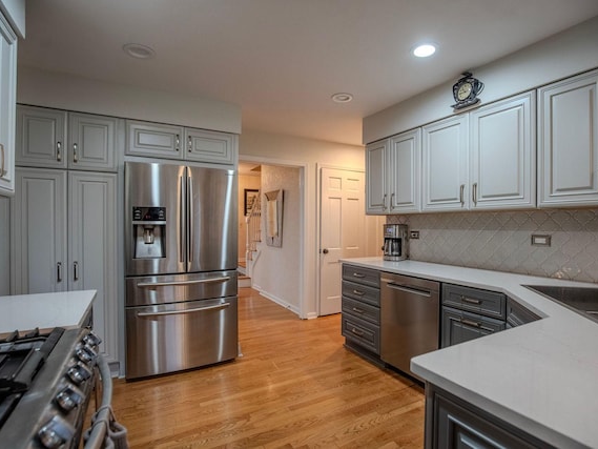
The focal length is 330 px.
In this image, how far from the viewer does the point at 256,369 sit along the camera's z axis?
9.47ft

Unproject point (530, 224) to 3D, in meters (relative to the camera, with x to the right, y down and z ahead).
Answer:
(1.71, 0.00, 2.37)

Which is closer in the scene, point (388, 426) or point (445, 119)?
point (388, 426)

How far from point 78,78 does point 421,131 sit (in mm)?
2887

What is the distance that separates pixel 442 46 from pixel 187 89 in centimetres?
207

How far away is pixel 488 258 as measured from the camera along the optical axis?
8.65ft

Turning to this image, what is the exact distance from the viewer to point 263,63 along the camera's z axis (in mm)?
2434

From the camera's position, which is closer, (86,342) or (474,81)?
(86,342)

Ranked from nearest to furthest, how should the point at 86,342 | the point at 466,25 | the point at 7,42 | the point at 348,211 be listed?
1. the point at 86,342
2. the point at 7,42
3. the point at 466,25
4. the point at 348,211

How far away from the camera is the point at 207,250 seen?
9.51 feet

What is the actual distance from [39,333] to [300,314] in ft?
11.4

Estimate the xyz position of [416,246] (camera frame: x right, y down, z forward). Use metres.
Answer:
(1.22, 0.23, 3.35)

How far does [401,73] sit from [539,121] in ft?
3.35

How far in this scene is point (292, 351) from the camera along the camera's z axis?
10.8 ft

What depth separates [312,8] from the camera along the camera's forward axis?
5.88 ft

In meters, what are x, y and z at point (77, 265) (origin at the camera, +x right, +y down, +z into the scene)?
(-1.74, 0.32, 2.65)

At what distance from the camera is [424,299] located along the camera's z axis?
95.5 inches

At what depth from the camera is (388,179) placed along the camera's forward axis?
3274 millimetres

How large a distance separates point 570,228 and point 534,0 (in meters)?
1.42

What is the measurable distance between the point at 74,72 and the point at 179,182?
112 centimetres

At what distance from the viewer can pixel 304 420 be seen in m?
2.14

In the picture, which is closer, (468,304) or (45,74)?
(468,304)

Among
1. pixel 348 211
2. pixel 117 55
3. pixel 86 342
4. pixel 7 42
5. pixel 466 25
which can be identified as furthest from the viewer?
pixel 348 211
